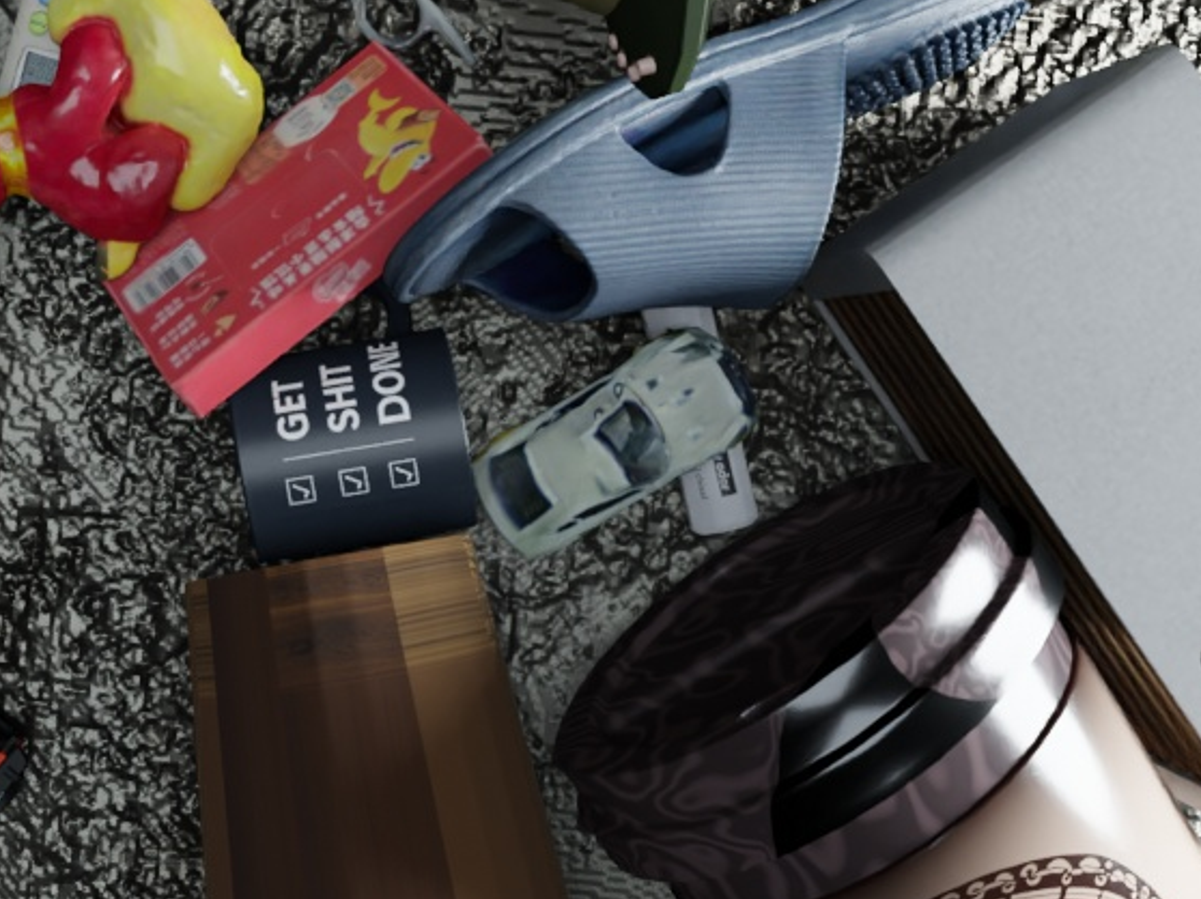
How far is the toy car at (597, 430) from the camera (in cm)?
69.8
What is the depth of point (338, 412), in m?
0.663
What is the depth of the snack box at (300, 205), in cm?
68.7
